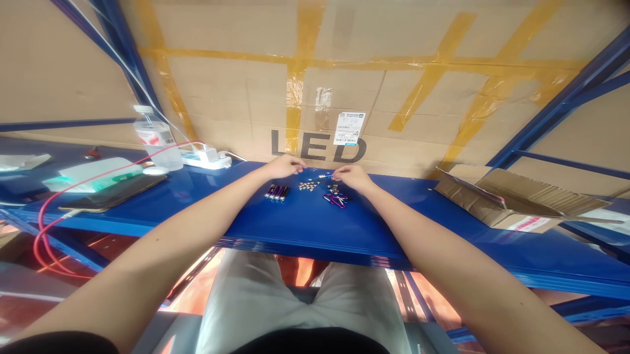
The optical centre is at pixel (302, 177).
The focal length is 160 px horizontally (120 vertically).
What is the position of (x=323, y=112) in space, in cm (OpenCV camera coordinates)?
(6.4, -25.8, 46.6)

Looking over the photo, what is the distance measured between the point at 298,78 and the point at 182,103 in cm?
37.8

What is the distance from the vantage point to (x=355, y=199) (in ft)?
1.279

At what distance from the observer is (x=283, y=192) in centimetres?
38.5

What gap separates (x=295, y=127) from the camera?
508 millimetres

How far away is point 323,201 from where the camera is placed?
38.0 cm

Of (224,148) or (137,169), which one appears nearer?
(137,169)

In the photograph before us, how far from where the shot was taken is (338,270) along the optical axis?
19.15 inches

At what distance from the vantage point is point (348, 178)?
1.258 feet

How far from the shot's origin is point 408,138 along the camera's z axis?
19.50 inches

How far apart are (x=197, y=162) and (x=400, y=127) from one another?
651 millimetres

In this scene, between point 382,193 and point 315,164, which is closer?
point 382,193

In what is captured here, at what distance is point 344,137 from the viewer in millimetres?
511

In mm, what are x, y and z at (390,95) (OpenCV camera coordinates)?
(236, -292, 415)

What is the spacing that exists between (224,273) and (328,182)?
1.470 feet

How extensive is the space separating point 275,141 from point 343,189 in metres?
0.327

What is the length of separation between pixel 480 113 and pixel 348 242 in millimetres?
567

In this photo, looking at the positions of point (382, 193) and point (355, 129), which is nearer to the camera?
point (382, 193)

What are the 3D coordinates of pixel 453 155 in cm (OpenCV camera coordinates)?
(49.8, -9.7, 51.2)

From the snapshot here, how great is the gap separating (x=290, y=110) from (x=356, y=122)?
8.18 inches

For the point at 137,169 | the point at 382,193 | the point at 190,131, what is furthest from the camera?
the point at 190,131

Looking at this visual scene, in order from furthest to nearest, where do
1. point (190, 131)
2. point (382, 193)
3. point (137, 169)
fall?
point (190, 131)
point (137, 169)
point (382, 193)

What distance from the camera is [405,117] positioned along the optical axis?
0.447m
